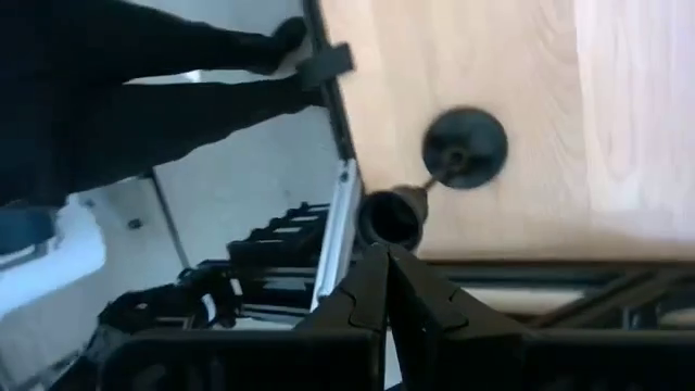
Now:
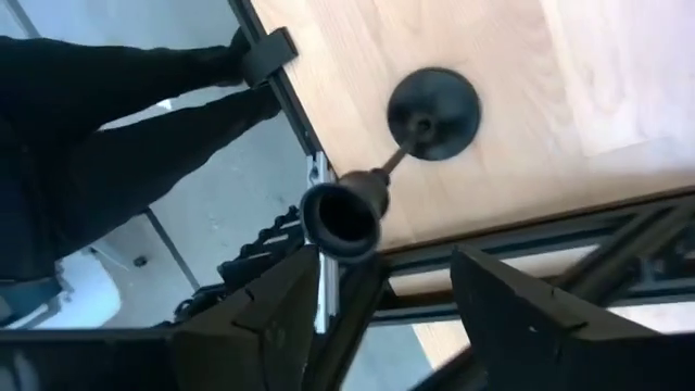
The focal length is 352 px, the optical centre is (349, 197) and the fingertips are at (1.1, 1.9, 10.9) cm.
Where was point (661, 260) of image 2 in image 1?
[638, 314]
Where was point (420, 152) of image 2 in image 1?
[446, 179]
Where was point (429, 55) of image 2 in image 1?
[472, 98]
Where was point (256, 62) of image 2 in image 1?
[314, 68]
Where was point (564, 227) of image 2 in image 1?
[561, 272]
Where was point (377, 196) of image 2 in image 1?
[422, 210]
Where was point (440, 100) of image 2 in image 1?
[474, 137]
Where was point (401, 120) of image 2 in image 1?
[438, 148]
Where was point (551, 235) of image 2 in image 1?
[549, 276]
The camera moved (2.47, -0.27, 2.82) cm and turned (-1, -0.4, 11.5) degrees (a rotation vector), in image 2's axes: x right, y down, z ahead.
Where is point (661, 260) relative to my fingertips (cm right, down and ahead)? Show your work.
In image 1: (638, 314)
Lens distortion: small
Without the rotation = (638, 314) rotated by (1, 0.4, -11.5) degrees = (658, 248)
Disparity in y = 248 - 260 = -12 px
Pixels from centre = 248 - 197 = 51 px
Depth = (focal length × move down - pixels from centre × move ahead) / disparity = (352 × (-0.27) - 51 × 2.82) / (-12) = (-95.04 - 143.82) / (-12) = -238.86 / (-12) = 19.9 cm
Right of the camera ≈ 17.9 cm
Down from the camera ≈ 3.6 cm
From the fingertips = (right, down, depth) - fingertips = (17.9, 3.6, 19.9) - (1.1, 1.9, 10.9) = (16.8, 1.7, 9.0) cm
Between the fingers? no
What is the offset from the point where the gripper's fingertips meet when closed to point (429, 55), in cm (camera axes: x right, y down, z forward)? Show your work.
In image 1: (472, 98)
Lens distortion: small
Without the rotation = (472, 98) rotated by (1, 0.4, -11.5) degrees = (452, 68)
Disparity in x = 452 - 429 = 23 px
Pixels from centre = 452 - 349 = 103 px
Depth = (focal length × move right - pixels from centre × move ahead) / disparity = (352 × 2.47 - 103 × 2.82) / 23 = (869.44 - 290.46) / 23 = 578.98 / 23 = 25.2 cm
Right of the camera = (x - centre x) × depth / focal length = (429 - 349) × 25.2 / 352 = 5.7 cm
Down from the camera = (y - centre y) × depth / focal length = (55 - 197) × 25.2 / 352 = -10.2 cm
From the fingertips = (right, down, depth) - fingertips = (5.7, -10.2, 25.2) - (1.1, 1.9, 10.9) = (4.6, -12.1, 14.3) cm
Between the fingers? no
